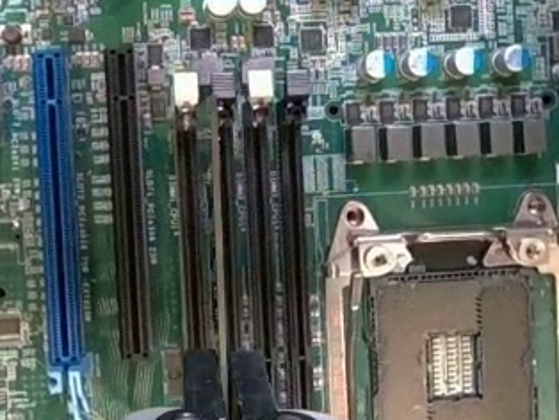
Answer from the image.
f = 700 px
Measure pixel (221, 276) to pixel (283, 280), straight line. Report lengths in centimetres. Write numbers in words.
two centimetres
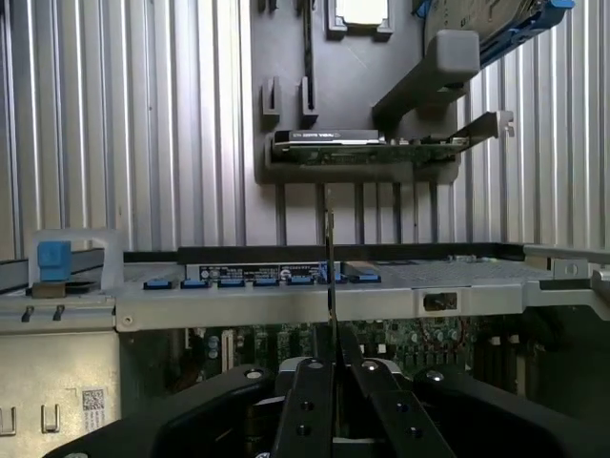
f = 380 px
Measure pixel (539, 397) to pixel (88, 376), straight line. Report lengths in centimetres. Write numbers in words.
thirty-nine centimetres
